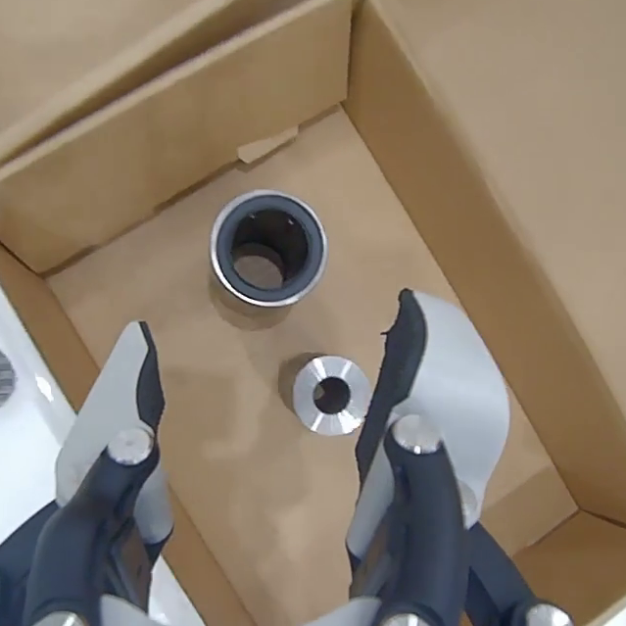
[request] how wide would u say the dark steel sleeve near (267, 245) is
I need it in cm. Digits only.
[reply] 4.9
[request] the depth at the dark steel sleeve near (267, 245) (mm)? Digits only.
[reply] 243
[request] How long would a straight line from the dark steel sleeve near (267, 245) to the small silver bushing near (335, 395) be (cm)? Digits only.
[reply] 8.4
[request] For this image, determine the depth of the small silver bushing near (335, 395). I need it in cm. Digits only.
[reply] 22.2
